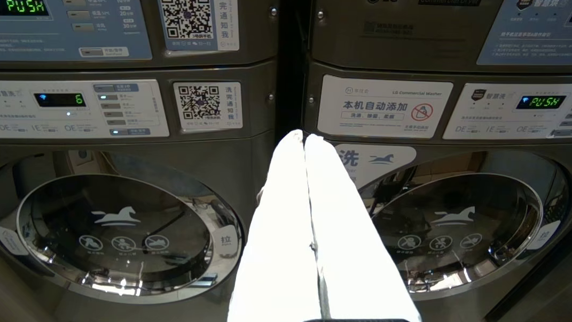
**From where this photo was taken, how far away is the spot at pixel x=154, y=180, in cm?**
64.3 cm

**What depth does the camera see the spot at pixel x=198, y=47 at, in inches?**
18.7 in

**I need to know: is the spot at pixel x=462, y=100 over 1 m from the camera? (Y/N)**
N

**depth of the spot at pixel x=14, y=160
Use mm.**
588 mm

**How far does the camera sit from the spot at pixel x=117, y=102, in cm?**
51.3 cm

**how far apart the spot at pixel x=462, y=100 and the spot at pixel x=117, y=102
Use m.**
0.518 m

